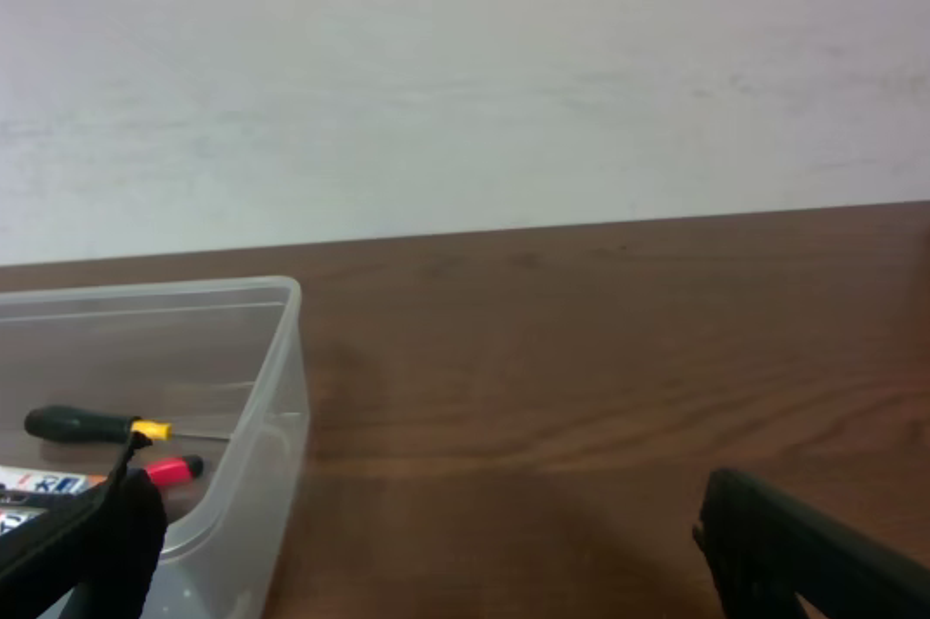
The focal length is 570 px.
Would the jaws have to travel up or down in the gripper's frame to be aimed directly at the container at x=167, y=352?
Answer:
Down.
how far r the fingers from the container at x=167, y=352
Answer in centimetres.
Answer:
Approximately 30.2 centimeters.
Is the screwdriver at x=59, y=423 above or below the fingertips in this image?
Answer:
Above.
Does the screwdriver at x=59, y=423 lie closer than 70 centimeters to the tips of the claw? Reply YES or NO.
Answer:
YES.
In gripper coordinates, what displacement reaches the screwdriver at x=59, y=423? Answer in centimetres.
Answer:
23.6 centimeters to the left, 14.3 centimeters down, 22.1 centimeters forward.
